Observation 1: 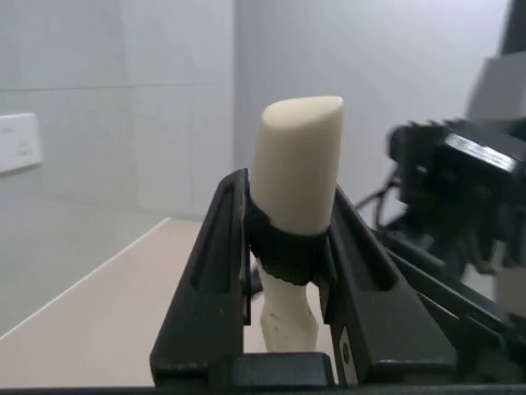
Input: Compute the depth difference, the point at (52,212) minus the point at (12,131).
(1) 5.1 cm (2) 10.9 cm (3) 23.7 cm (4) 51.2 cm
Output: (2)
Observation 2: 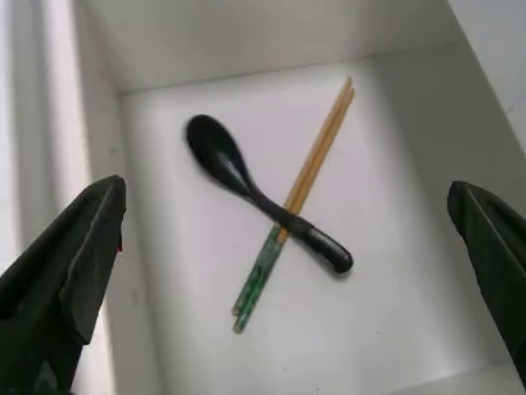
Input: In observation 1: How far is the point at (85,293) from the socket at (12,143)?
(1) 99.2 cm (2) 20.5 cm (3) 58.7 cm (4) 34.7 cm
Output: (4)
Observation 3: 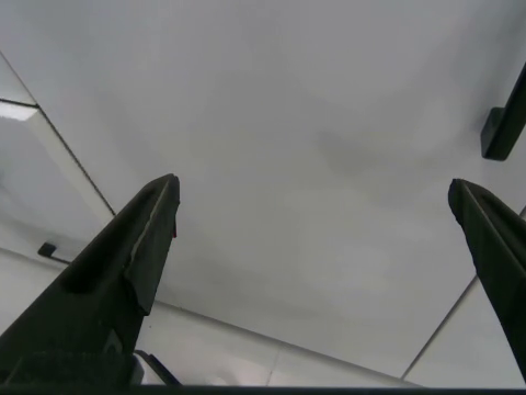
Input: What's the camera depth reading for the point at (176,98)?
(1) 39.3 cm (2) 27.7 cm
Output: (2)
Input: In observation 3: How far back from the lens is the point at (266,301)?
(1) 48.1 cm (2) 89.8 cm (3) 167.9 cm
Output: (1)
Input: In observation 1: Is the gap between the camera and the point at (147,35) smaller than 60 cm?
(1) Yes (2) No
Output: (2)
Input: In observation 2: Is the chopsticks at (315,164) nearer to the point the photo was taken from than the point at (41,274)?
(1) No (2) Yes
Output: (1)
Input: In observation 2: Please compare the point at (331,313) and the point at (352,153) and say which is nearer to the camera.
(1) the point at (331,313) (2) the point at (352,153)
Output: (1)
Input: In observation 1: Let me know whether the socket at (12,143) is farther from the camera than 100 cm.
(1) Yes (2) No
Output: (2)
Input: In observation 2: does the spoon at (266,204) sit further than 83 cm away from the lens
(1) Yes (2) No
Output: (2)
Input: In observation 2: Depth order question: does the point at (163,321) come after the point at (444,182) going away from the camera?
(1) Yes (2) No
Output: (2)
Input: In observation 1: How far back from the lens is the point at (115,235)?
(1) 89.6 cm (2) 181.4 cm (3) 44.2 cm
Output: (1)
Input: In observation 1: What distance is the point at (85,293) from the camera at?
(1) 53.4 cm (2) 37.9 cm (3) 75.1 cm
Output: (3)
